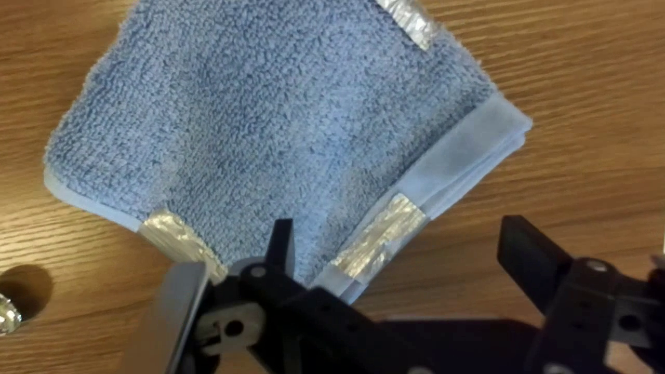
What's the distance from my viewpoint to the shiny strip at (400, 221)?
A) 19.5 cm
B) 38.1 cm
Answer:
A
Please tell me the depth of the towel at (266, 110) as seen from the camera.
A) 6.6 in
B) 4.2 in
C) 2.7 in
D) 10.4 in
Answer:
A
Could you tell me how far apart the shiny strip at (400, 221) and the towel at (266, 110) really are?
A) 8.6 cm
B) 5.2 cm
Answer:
A
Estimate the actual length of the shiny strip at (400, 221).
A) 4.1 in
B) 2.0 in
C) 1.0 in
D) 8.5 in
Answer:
B
